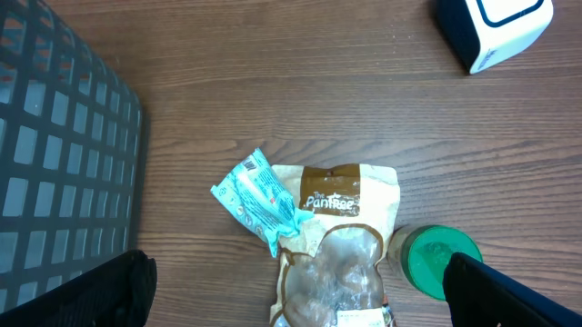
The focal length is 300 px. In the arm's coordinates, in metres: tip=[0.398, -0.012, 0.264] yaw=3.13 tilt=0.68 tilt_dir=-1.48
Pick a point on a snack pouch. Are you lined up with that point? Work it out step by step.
Snack pouch: at (330, 287)
Going straight down, the gripper lands at: (307, 241)
Error right in the picture: about 0.026 m
Error up in the picture: about -0.048 m
Picture right, in the arm's axes = (cos(yaw), sin(yaw)) = (cos(3.13), sin(3.13)) = (-1.000, 0.012)
Picture up, in the arm's axes = (-sin(yaw), cos(yaw)) = (-0.012, -1.000)
Move = error right * picture right + error up * picture up = 0.026 * (-1.000, 0.012) + (-0.048) * (-0.012, -1.000) = (-0.025, 0.048) m
New position = tip + move = (0.398, -0.012) + (-0.025, 0.048) = (0.373, 0.036) m
Length of the move = sqrt((-0.025)^2 + 0.048^2) = 0.054 m
Lined up (within 0.02 m)? 0.054 >= 0.02, so no
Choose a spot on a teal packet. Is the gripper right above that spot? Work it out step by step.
Teal packet: at (251, 193)
Going straight down, the gripper lands at: (307, 241)
Error right in the picture: about -0.063 m
Error up in the picture: about 0.051 m
Picture right, in the arm's axes = (cos(yaw), sin(yaw)) = (cos(3.13), sin(3.13)) = (-1.000, 0.012)
Picture up, in the arm's axes = (-sin(yaw), cos(yaw)) = (-0.012, -1.000)
Move = error right * picture right + error up * picture up = -0.063 * (-1.000, 0.012) + 0.051 * (-0.012, -1.000) = (0.062, -0.052) m
New position = tip + move = (0.398, -0.012) + (0.062, -0.052) = (0.460, -0.064) m
Length of the move = sqrt(0.062^2 + (-0.052)^2) = 0.081 m
Lined up (within 0.02 m)? 0.081 >= 0.02, so no
